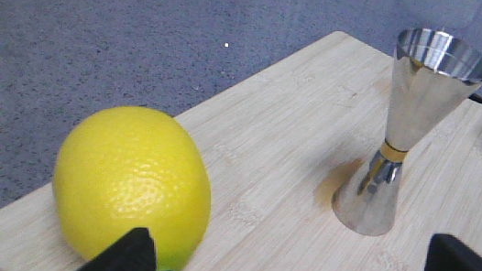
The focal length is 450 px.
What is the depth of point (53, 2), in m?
0.420
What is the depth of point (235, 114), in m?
0.328
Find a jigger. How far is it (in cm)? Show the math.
Position in the image: (403, 143)
Opposite edges: (338, 219), (455, 37)
Apparent size = √((455 - 338)² + (219 - 37)²) = 216 px
Real size ≈ 12.2 cm
Distance = focal length × real size / apparent size = 450 × 12.2 / 216 = 25.4 cm
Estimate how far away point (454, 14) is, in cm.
67.3
